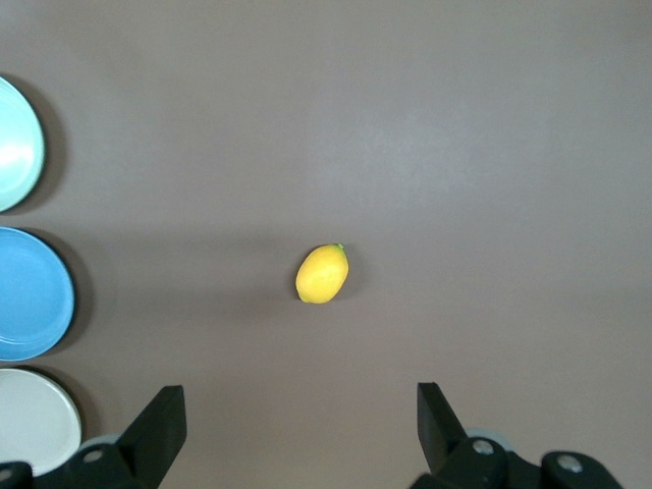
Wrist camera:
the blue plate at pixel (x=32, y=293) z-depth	576mm
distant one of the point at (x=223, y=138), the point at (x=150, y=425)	The point at (x=223, y=138)
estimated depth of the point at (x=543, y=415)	600mm
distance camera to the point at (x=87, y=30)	542mm
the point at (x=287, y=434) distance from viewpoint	612mm
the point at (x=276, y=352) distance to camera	595mm
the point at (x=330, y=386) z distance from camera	600mm
